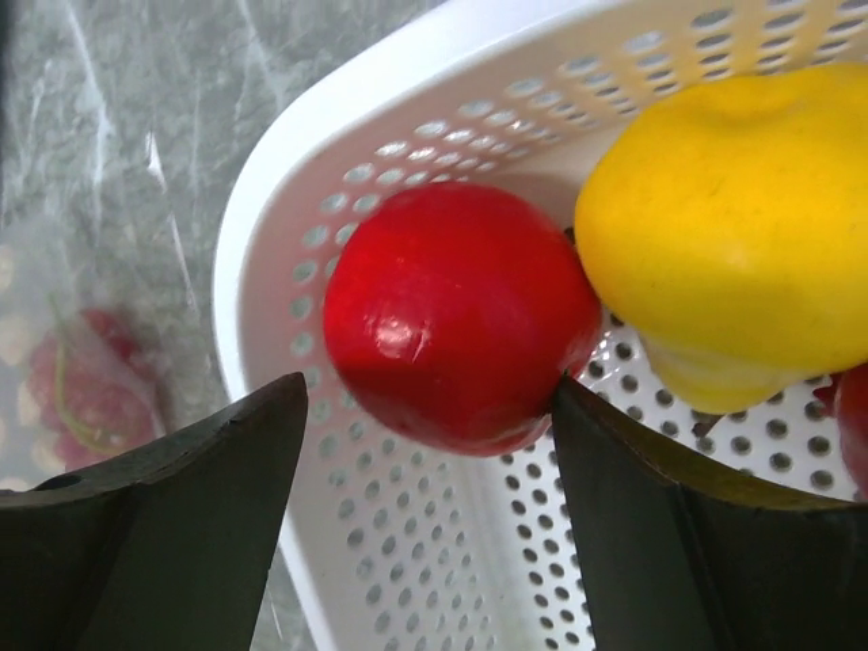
Q: Sideways move to line up with the yellow fruit @ <722, 216>, please. I need it in m.
A: Right by 0.058 metres.
Q: Report the depth value at the yellow fruit @ <722, 216>. I need it in m.
A: 0.100 metres.
Q: What's the left-right separation from the fingertips to the small red fruit @ <459, 311>? I need it in m.
A: Right by 0.009 metres.
Q: Tell me the distance from the viewpoint to the small red fruit @ <459, 311>. I need it in m.
A: 0.123 metres.
